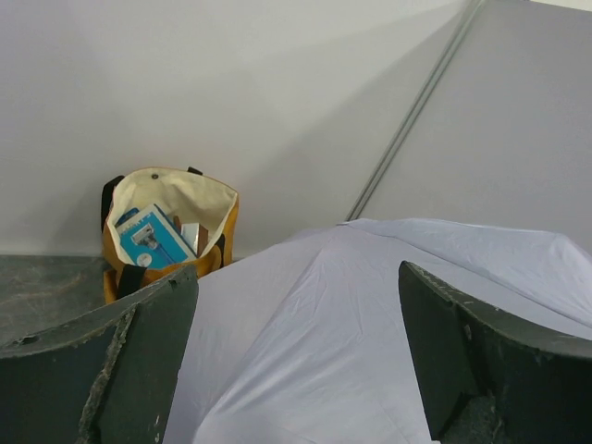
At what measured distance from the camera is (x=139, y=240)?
737 mm

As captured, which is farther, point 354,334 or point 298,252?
point 298,252

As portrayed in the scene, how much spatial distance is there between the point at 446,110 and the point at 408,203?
0.280 meters

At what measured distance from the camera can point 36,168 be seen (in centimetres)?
69.4

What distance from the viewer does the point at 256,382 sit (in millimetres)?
316

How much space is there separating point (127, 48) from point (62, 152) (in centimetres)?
23.8

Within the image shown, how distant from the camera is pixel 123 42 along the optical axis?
0.644 meters

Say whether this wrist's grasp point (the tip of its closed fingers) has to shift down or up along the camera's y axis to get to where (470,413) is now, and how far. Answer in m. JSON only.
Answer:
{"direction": "down", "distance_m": 0.026}

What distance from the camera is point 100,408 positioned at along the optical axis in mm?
76

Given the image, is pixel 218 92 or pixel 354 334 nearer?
pixel 354 334

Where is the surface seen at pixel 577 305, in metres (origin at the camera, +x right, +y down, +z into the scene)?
(0.301, 0.090, 0.391)

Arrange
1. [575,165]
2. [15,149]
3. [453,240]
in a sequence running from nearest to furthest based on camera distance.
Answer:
[453,240], [15,149], [575,165]

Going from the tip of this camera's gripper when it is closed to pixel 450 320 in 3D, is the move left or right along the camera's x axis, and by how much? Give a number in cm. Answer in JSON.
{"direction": "right", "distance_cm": 4.2}

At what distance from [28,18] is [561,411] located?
0.779 m

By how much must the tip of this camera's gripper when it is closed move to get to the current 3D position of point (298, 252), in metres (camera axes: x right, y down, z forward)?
(-0.003, 0.022, 0.371)

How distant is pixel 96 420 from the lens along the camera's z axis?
0.247 feet

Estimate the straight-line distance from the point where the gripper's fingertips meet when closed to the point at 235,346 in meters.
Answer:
0.249

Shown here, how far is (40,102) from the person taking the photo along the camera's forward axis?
2.088 feet

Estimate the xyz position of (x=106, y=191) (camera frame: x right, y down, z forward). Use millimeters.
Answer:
(-385, -63, 711)

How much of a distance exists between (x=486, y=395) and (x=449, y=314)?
0.023m

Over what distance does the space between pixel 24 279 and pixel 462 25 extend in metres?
1.210

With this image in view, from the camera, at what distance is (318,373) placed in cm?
32.1

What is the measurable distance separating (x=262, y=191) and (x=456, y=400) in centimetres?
93.1

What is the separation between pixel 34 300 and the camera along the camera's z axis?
0.672 metres

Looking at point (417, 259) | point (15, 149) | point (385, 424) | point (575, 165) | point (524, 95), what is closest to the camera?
point (385, 424)

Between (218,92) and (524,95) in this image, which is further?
(524,95)

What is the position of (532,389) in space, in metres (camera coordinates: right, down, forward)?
(0.041, 0.029, 0.063)
